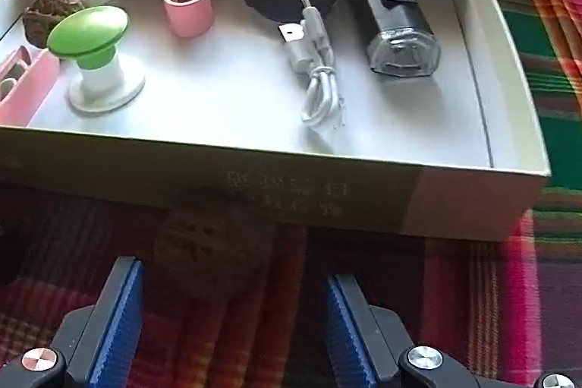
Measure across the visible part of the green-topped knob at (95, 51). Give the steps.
Physical size ≈ 4.1 cm
Opposite edges: (80, 11), (117, 107)
Apparent size = √((117 − 80)² + (107 − 11)²) = 103 px
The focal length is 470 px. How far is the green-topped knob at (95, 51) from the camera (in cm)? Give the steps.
Depth = focal length × physical size / apparent size = 470 × 4.1 / 103 = 18.7 cm
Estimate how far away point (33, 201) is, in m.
0.161
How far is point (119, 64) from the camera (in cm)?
18.2
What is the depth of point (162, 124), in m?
0.175
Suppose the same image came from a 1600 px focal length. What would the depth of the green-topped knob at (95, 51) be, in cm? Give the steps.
Depth = focal length × physical size / apparent size = 1600 × 4.1 / 103 = 63.7 cm
